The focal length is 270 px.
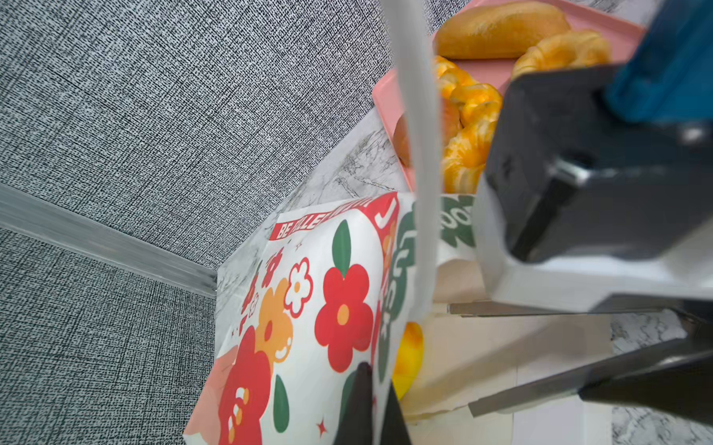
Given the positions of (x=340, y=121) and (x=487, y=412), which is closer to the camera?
(x=487, y=412)

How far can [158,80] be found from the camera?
0.434 m

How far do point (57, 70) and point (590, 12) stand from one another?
68.4 cm

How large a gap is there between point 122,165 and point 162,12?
0.783 ft

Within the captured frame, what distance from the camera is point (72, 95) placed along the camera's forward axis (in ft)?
1.347

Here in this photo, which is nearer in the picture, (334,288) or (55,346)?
(334,288)

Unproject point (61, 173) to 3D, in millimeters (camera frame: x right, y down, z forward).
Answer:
(-469, -73, 454)

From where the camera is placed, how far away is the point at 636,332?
0.168 meters

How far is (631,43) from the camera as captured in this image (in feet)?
0.847

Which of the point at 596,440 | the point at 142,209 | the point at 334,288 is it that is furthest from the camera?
the point at 142,209

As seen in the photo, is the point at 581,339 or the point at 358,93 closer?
the point at 581,339

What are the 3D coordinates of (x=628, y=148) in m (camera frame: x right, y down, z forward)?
(0.043, -0.011, 0.040)

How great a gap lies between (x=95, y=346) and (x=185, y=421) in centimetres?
17.1

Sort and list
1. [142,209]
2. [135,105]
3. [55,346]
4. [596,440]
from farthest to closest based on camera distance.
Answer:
[142,209] > [135,105] > [55,346] > [596,440]

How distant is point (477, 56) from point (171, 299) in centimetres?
68.4

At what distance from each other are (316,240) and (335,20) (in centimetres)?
46.3

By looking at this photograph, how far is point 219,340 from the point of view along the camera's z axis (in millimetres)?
469

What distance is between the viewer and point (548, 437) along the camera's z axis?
166 mm

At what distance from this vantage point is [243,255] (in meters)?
0.557

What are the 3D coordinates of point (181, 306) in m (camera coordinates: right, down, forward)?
(-0.359, 0.163, 0.567)

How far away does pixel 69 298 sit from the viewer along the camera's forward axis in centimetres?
43.3

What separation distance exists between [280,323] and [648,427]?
0.734ft

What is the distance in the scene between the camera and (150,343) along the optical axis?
47.3 centimetres
